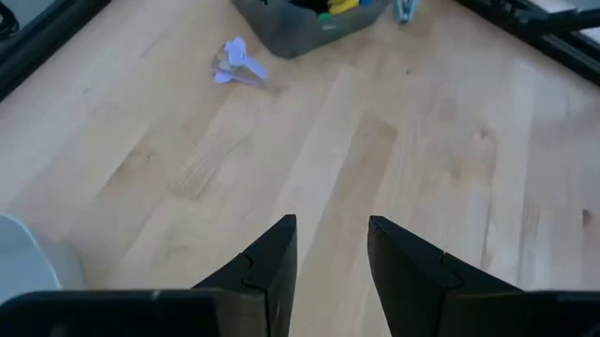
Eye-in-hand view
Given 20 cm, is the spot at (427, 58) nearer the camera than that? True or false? false
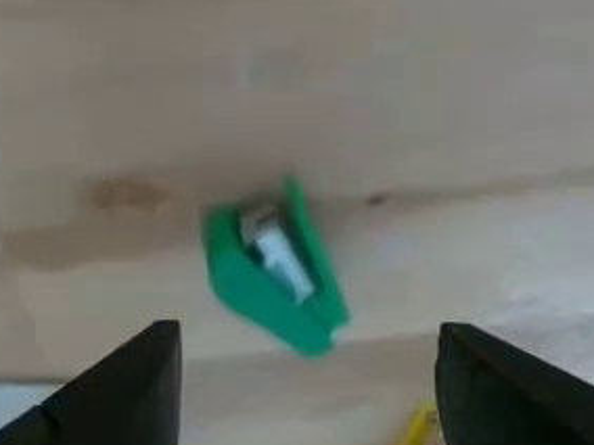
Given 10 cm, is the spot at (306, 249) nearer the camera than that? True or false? false
